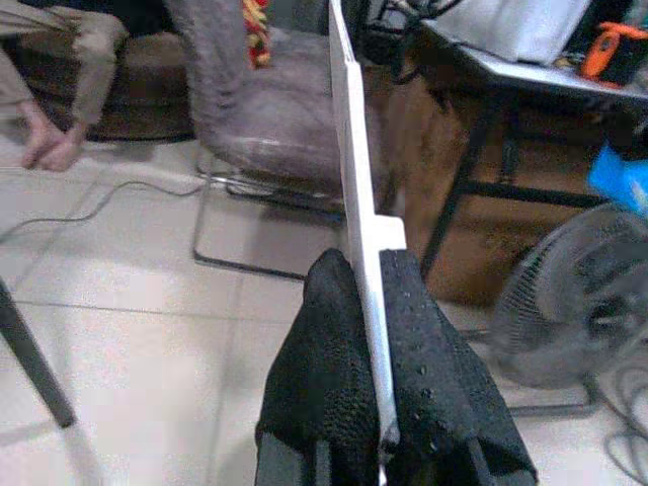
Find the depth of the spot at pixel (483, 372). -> Estimated at 6.4 cm.
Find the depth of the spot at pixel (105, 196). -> Estimated at 131.6 cm.
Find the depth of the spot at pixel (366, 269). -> Estimated at 6.9 cm.
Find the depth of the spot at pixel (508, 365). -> Estimated at 85.4 cm.
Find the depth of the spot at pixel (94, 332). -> Estimated at 95.6 cm.
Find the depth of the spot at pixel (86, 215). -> Estimated at 123.8 cm.
